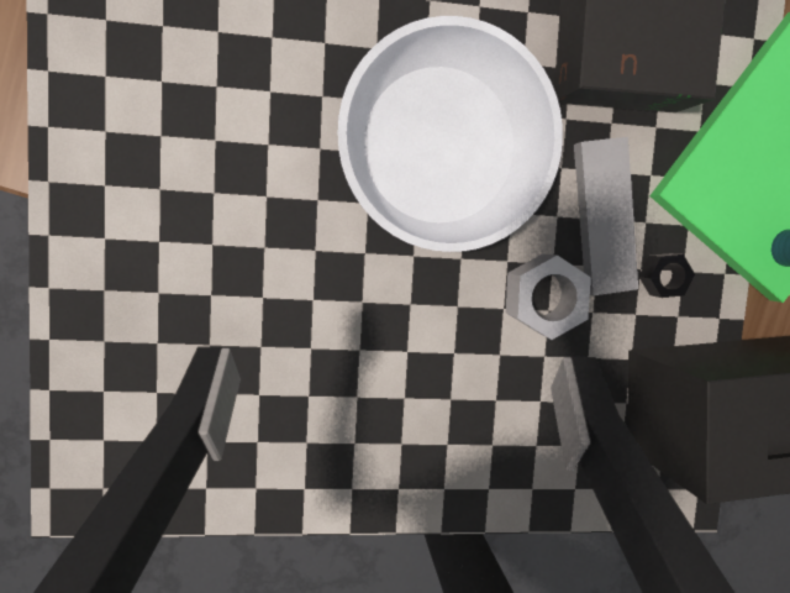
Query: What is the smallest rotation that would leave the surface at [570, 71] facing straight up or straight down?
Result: 90 degrees
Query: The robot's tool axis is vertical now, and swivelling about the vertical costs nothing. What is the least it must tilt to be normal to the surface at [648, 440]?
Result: 90 degrees
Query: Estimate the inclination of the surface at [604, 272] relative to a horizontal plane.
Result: 0 degrees
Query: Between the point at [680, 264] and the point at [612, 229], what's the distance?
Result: 3.6 cm
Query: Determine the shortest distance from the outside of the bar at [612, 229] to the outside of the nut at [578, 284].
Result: 0.5 cm
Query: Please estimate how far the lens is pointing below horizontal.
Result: 80 degrees
